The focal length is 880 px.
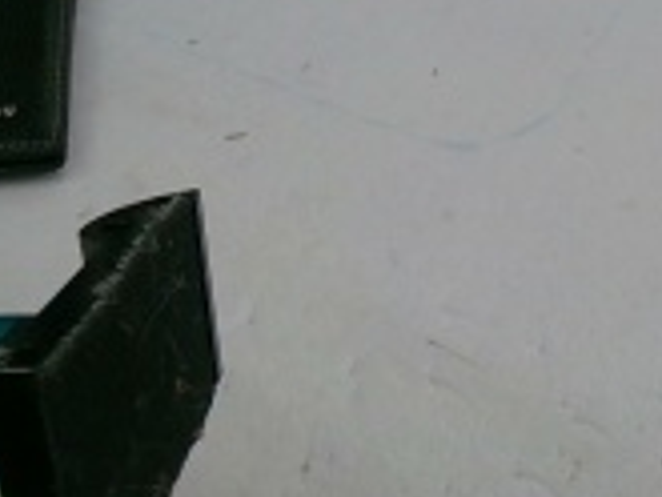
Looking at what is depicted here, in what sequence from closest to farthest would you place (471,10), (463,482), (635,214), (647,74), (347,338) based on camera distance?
(463,482)
(347,338)
(635,214)
(647,74)
(471,10)

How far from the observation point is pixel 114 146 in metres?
0.253

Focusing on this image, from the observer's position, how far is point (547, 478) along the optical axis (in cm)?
17.8

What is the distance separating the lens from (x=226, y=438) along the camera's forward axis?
18.8cm

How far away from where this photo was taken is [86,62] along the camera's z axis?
0.280 m

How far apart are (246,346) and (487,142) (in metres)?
0.096

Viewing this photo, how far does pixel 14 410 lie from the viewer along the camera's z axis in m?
0.075

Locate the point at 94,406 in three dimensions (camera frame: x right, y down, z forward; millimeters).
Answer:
(-21, 15, 82)

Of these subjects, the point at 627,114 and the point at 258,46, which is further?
the point at 258,46

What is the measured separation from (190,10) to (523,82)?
112 millimetres

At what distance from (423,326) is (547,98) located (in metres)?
0.098

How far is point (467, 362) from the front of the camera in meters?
0.199

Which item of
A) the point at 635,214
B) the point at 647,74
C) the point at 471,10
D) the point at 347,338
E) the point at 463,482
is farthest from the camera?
the point at 471,10

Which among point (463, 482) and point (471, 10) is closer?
point (463, 482)

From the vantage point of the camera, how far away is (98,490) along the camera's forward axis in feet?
0.269

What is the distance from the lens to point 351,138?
0.254m

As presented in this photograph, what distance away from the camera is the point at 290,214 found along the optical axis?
23.3 cm

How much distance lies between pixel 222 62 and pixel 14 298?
10.3 cm

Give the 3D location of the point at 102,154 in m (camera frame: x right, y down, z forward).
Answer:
(-0.061, -0.026, 0.251)

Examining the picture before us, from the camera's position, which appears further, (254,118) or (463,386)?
(254,118)

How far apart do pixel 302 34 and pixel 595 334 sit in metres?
0.144

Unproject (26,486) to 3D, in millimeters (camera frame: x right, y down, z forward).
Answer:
(-25, 20, 76)
